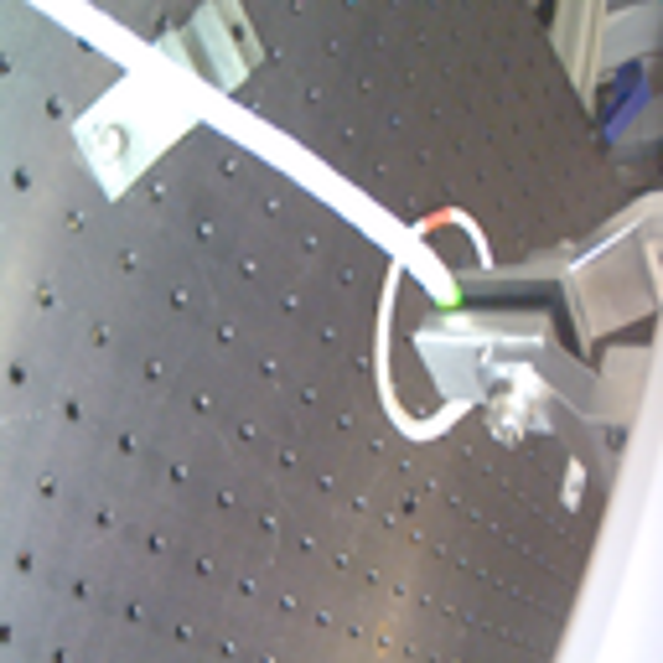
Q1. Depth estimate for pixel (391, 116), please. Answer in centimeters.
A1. 28.7

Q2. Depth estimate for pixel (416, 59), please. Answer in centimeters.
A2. 29.8

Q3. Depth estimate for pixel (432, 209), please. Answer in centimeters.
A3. 30.6

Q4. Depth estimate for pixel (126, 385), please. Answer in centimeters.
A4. 20.6

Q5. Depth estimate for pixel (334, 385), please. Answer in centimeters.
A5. 26.6

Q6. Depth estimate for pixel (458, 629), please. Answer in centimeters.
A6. 32.8

